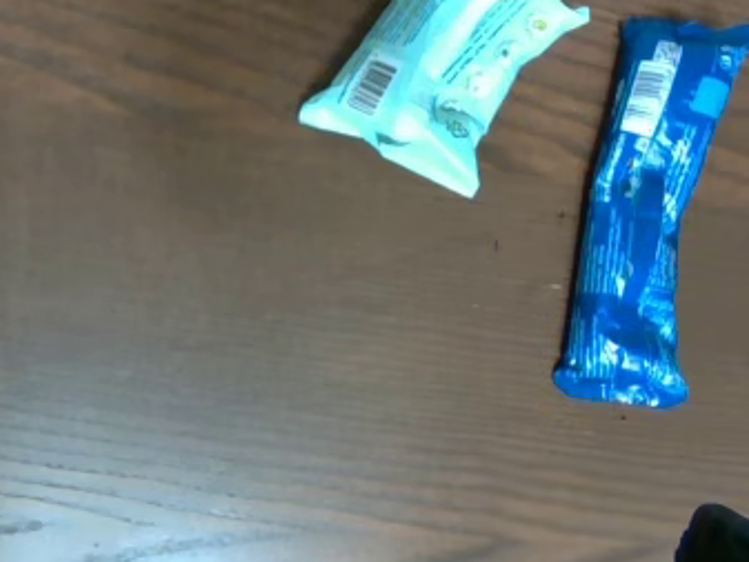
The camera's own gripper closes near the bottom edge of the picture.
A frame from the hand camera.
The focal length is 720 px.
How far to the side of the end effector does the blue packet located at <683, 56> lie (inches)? Centering the tool tip on the blue packet located at <683, 56> calls for a sideways translation of 6.6 inches right.
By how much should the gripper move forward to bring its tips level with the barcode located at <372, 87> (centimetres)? The along-axis distance from the fingertips to the barcode located at <372, 87> works out to 24.5 centimetres.
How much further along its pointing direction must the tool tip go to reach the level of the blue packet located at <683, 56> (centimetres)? The remaining forward travel before the fingers are even with the blue packet located at <683, 56> is 28.6 centimetres.
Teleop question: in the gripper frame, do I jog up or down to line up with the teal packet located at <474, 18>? For pointing at the teal packet located at <474, 18>, the required vertical shift in the tool frame is up.
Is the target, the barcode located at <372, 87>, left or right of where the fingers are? The barcode located at <372, 87> lies to the gripper's right.
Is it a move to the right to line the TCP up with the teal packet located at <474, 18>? yes
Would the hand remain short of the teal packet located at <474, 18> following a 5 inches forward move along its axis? yes
